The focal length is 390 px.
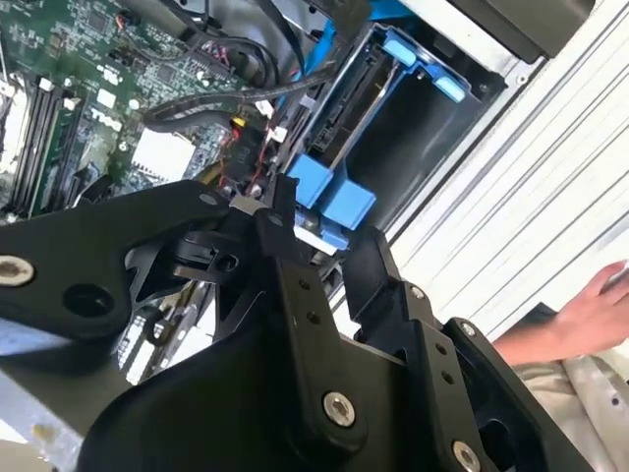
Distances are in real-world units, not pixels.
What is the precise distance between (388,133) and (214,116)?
0.184m

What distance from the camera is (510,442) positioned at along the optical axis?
9.2cm

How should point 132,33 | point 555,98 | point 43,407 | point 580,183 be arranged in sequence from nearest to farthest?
1. point 43,407
2. point 132,33
3. point 555,98
4. point 580,183

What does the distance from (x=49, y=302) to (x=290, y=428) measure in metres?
0.045

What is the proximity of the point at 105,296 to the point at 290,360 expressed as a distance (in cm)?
3.5

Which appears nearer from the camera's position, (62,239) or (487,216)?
(62,239)

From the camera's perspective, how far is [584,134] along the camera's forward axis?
350 millimetres

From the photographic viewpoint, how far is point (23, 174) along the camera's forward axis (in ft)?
1.169

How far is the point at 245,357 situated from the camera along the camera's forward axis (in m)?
0.077

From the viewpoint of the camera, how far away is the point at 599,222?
1.299 ft

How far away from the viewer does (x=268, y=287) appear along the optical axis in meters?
0.093

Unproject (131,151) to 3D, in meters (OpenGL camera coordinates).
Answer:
(-0.165, 0.075, -0.352)

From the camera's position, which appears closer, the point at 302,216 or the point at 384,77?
the point at 384,77

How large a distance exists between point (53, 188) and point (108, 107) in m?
0.096

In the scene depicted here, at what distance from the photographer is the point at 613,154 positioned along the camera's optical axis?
14.12 inches

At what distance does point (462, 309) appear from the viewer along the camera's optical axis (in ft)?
1.506

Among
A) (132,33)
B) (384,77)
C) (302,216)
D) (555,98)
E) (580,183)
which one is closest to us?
(384,77)

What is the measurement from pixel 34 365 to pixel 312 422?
0.046 meters

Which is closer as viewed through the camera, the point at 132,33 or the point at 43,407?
the point at 43,407

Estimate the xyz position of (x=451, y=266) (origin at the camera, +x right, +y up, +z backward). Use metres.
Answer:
(0.153, -0.036, -0.429)

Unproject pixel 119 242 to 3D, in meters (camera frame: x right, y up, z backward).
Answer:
(-0.040, -0.002, -0.080)

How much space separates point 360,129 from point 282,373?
0.163 m

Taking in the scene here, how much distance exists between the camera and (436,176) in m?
0.206
